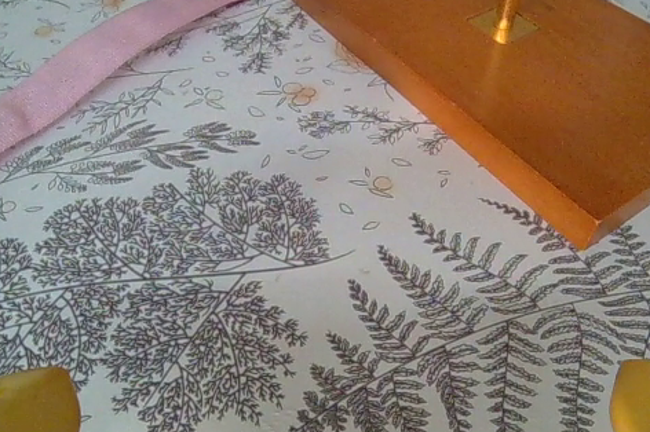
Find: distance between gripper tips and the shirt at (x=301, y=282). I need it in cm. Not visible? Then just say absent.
absent

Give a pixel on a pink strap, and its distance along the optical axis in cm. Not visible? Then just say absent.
(x=73, y=79), 25 centimeters

